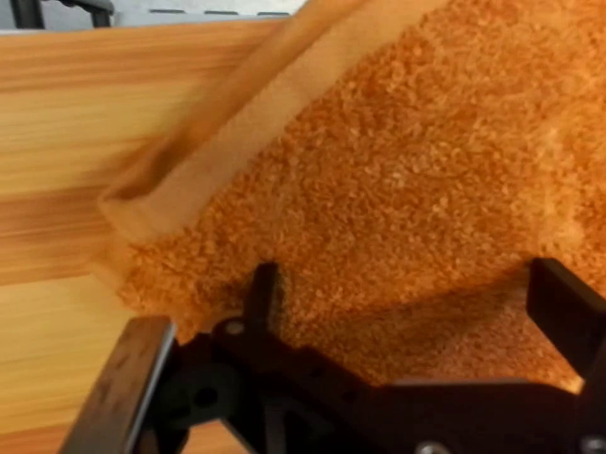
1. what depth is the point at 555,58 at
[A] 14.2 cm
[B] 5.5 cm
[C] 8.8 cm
[A] 14.2 cm
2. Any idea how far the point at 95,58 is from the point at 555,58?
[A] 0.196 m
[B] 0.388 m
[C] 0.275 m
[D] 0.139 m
[D] 0.139 m
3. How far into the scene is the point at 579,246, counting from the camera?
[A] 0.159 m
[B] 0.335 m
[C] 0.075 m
[A] 0.159 m
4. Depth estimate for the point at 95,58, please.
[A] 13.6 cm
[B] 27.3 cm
[A] 13.6 cm
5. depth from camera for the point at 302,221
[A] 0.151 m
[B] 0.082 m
[A] 0.151 m
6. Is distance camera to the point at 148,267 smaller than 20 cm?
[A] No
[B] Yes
[B] Yes
